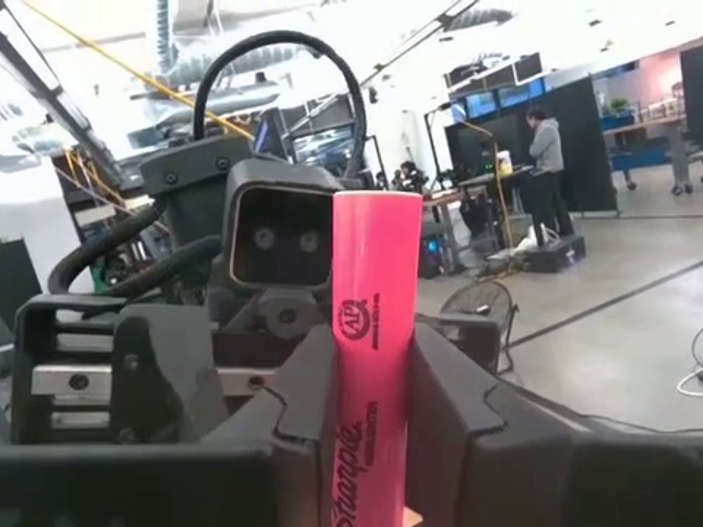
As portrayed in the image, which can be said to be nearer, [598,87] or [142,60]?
[142,60]

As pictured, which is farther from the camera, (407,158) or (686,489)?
(407,158)

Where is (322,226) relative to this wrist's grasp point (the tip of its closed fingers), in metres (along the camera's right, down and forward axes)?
(-0.015, -0.035, 0.087)

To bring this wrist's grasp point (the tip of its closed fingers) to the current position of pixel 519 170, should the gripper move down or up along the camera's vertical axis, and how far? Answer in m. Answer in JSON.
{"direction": "up", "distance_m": 0.956}

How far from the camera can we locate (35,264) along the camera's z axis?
189.02 inches

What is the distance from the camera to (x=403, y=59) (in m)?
5.74

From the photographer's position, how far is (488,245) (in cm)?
546.1

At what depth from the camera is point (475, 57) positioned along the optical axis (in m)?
5.59

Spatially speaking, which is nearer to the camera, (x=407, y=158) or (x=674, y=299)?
(x=674, y=299)

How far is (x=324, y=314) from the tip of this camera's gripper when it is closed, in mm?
90

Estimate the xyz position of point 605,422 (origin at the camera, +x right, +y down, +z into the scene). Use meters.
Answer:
(1.192, 0.748, 2.291)

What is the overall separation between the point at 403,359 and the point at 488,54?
20.283ft

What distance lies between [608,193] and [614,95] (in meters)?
1.13

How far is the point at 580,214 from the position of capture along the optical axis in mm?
5959

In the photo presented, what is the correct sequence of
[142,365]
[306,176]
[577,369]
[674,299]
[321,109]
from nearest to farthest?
[142,365] → [306,176] → [577,369] → [674,299] → [321,109]

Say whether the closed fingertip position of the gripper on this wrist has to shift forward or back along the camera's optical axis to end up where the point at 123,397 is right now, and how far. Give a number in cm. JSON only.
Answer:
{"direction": "forward", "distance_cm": 4.1}

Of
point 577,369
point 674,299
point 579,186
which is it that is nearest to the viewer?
point 577,369

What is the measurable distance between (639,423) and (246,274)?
8.337ft

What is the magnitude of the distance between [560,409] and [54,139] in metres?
5.18

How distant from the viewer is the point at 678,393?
2.37 metres

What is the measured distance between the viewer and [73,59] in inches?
158.57

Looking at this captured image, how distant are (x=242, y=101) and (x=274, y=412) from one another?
20.720ft

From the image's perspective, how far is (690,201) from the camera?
5.61 m

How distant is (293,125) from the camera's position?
6118mm

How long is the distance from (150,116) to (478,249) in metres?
4.14

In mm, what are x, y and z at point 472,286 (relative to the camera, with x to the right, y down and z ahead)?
(787, 150, 3166)

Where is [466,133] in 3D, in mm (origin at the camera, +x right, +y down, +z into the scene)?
(1265, -1437, 5341)
